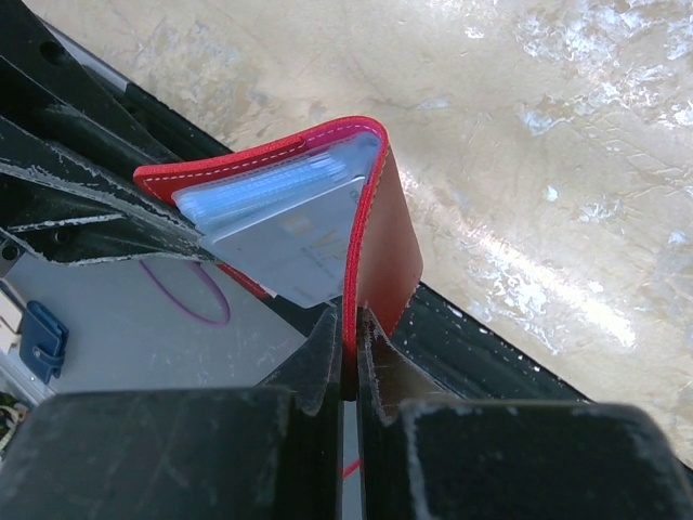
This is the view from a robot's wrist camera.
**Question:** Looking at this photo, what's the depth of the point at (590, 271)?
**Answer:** 11.2 inches

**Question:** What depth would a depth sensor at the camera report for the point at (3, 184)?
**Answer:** 5.9 inches

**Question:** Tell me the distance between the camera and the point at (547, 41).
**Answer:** 10.1 inches

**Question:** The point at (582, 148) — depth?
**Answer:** 10.5 inches

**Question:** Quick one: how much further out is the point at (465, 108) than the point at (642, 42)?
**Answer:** 2.0 inches

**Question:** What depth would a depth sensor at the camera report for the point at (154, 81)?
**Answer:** 15.9 inches

